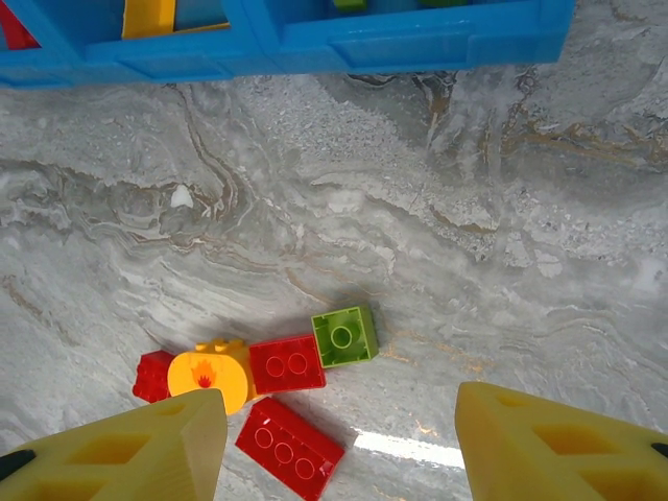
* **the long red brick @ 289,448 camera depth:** 25.0 cm.
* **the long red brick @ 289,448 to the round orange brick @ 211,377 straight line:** 6.6 cm.
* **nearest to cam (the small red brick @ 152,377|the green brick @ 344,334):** The green brick.
